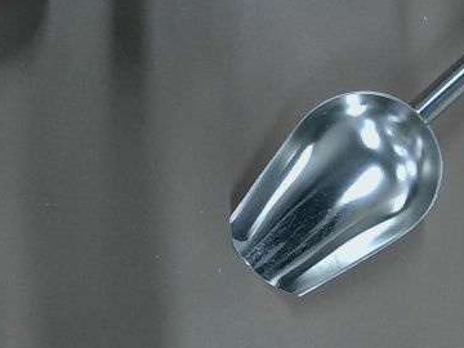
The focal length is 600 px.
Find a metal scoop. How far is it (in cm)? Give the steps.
Pixel: (349, 183)
Edges: (351, 93), (439, 181)
Size in pixels = sqrt((439 - 351)^2 + (181 - 93)^2) = 124 px
Real size: about 7.7 cm
Depth = focal length * real size / size in pixels = 600 * 7.7 / 124 = 37.3 cm
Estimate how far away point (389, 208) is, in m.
0.386
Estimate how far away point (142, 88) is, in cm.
40.8
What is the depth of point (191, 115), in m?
0.409
